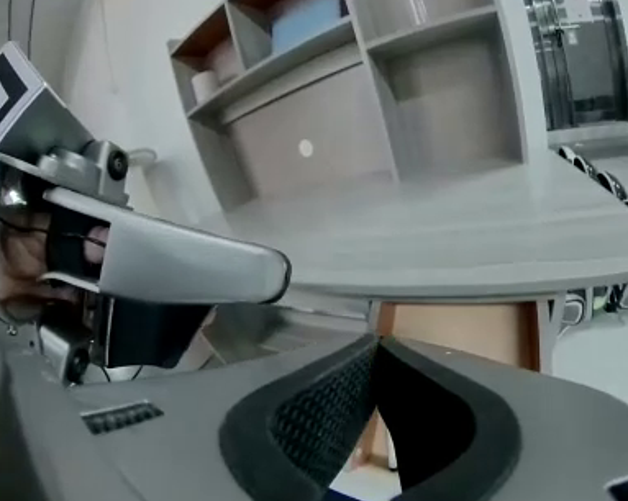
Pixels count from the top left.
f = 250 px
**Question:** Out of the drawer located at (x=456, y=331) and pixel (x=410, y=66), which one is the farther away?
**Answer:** pixel (x=410, y=66)

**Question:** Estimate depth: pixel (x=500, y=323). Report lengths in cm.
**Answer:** around 23.3 centimeters

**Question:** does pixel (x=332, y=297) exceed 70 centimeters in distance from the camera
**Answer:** no

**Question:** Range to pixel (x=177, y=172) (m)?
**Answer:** around 1.143 meters

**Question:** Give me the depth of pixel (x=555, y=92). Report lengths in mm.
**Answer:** around 1520 millimeters

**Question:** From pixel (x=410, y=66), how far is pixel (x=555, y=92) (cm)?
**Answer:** around 294.0 centimeters

